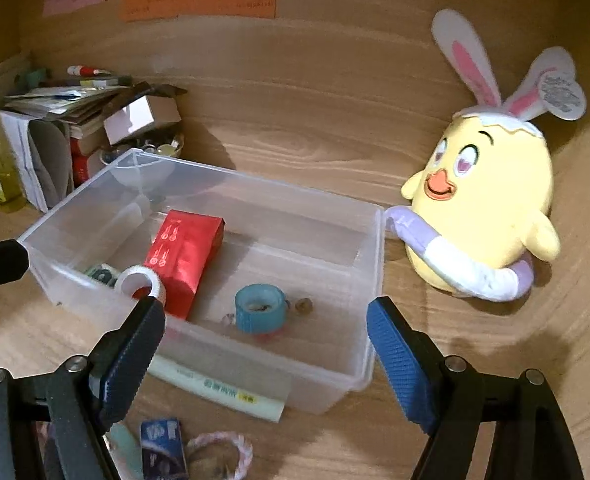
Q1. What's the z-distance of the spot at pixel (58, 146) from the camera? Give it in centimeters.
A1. 26.9

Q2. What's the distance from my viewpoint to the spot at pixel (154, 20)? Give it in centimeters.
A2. 27.6

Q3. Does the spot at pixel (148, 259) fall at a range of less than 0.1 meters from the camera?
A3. No.

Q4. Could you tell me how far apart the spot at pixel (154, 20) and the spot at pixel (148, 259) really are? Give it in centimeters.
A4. 29.2

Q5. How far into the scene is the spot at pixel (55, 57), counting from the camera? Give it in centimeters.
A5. 30.6

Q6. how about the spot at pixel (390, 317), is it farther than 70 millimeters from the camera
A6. Yes.

